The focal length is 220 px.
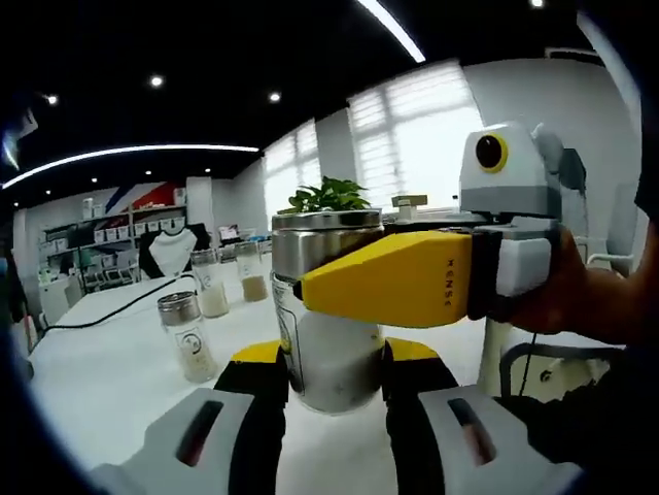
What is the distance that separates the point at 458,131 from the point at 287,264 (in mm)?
2506

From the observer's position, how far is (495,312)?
0.06 m

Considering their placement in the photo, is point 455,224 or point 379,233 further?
point 455,224

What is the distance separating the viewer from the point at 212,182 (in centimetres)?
469.9

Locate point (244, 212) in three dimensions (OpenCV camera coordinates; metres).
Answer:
(-2.236, -0.789, 4.915)

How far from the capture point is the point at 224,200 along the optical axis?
491.8 cm

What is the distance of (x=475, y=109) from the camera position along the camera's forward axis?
63.82 inches

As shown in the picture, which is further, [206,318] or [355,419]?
[206,318]

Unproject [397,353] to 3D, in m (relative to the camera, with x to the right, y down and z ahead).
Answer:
(0.028, 0.048, 0.086)

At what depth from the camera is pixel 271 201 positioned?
13.560 ft

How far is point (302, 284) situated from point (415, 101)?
2783 mm

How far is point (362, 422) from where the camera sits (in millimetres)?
114

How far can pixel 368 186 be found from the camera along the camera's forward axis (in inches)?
105.36

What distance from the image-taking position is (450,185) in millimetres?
2011

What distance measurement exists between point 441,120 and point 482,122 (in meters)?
0.48

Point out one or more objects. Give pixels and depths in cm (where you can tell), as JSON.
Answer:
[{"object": "black cable", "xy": [132, 302]}, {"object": "white table", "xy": [104, 371]}, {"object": "smaller shaker", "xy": [187, 335], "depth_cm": 15.3}, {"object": "green plant", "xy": [327, 194], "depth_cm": 102.1}, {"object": "seasoning bottle", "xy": [335, 361], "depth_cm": 7.0}]

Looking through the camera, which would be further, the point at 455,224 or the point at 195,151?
the point at 195,151

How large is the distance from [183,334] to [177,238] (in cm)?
114.2
